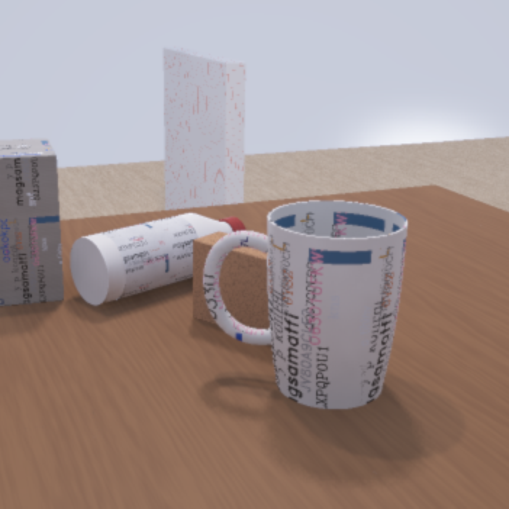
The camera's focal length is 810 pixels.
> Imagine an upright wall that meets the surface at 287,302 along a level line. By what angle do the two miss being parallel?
3°
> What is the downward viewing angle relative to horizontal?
18°
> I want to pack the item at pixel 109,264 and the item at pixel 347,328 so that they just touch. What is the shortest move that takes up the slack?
0.113 m
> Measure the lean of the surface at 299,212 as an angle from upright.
1°
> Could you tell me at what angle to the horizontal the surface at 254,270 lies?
90°
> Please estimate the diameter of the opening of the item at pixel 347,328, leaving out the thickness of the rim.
0.078 m
